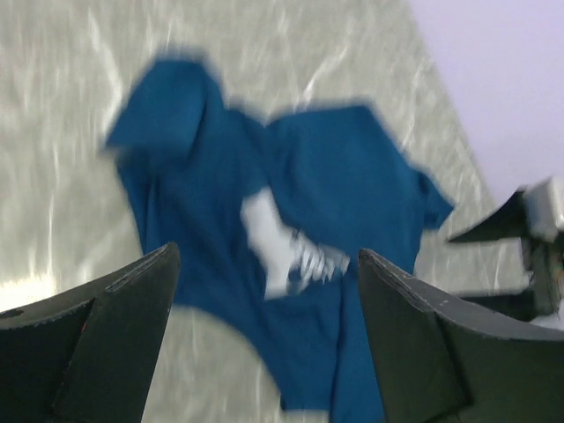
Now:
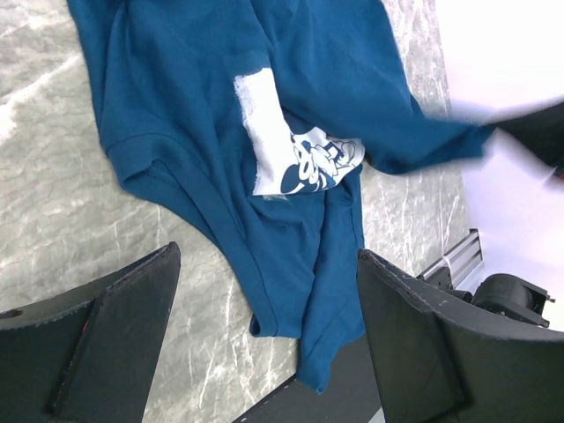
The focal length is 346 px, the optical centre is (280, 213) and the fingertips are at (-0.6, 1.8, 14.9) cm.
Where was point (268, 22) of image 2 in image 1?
[264, 151]
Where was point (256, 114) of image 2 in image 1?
[259, 224]
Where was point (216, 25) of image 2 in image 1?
[223, 168]
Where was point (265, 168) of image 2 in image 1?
[271, 267]
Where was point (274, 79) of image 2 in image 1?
[273, 193]
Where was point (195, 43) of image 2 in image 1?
[208, 188]
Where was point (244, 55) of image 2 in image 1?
[246, 181]
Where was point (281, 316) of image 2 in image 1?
[308, 392]
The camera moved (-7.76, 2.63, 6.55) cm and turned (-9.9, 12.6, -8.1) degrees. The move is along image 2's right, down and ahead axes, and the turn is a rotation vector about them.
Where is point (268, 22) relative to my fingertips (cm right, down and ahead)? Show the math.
Match in image 1: (264, 151)
Lens distortion: small
Corrected for the turn = (264, 151) rotated by (9.9, -12.6, 8.1) degrees = (197, 76)
Parallax in x = 197 − 268 = -71 px
Pixels from centre = 197 − 280 = -83 px
Depth = (focal length × move right − pixels from centre × move ahead) / parallax = (346 × (-7.76) − (-83) × 6.55) / (-71) = (-2684.96 − (-543.65)) / (-71) = -2141.31 / (-71) = 30.2 cm
Right of the camera ≈ -1.1 cm
Down from the camera ≈ -16.9 cm
Offset = (right, down, depth) − fingertips = (-1.1, -16.9, 30.2) − (-0.6, 1.8, 14.9) = (-0.5, -18.7, 15.3) cm
Would closing now pinch that exact spot? no
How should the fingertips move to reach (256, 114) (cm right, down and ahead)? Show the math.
Match in image 1: (259, 224)
Lens distortion: small
Corrected for the turn = (259, 224) rotated by (9.9, -12.6, 8.1) degrees = (183, 154)
Parallax in x = 183 − 256 = -73 px
Pixels from centre = 183 − 280 = -97 px
Depth = (focal length × move right − pixels from centre × move ahead) / parallax = (346 × (-7.76) − (-97) × 6.55) / (-73) = (-2684.96 − (-635.35)) / (-73) = -2049.61 / (-73) = 28.1 cm
Right of the camera = (x − centre x) × depth / focal length = (256 − 280) × 28.1 / 346 = -1.9 cm
Down from the camera = (y − centre y) × depth / focal length = (114 − 213) × 28.1 / 346 = -8.0 cm
Offset = (right, down, depth) − fingertips = (-1.9, -8.0, 28.1) − (-0.6, 1.8, 14.9) = (-1.3, -9.8, 13.2) cm
Would closing now pinch that exact spot? no
